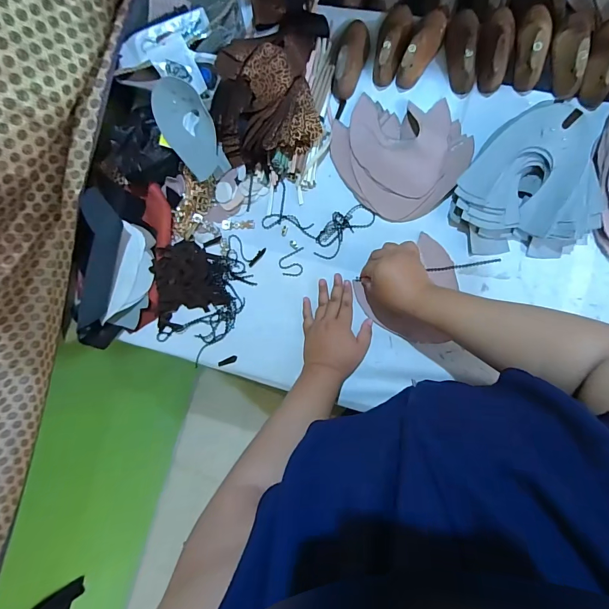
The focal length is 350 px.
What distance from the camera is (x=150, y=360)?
1.32 meters

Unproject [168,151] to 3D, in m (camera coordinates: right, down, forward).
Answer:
(-0.231, -0.261, 0.611)

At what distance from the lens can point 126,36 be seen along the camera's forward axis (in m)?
0.63

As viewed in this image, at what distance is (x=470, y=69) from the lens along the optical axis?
53.0cm

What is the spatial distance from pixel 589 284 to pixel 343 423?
17.77 inches

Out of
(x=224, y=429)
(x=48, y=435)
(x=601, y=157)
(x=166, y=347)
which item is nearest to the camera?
(x=601, y=157)

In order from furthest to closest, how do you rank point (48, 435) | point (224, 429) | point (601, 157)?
point (224, 429)
point (48, 435)
point (601, 157)

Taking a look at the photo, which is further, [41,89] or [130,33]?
[130,33]

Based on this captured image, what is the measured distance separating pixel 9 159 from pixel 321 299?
20.30 inches

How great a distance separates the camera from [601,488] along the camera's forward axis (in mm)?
194

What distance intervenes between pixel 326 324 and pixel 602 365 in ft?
1.15

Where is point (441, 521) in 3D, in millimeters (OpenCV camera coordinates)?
(86, 135, 221)

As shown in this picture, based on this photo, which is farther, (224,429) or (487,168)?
(224,429)

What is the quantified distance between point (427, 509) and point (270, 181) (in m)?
0.55

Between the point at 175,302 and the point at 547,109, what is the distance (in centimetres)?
66.9

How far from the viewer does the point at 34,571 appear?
1.06 m

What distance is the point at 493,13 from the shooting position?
1.799ft

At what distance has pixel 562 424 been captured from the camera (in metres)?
0.25

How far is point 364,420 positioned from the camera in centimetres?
40.0

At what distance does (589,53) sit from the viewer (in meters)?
0.51

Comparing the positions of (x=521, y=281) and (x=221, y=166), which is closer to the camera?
(x=521, y=281)

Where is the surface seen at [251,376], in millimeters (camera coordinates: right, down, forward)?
(-92, 126, 634)

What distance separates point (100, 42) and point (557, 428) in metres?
0.82
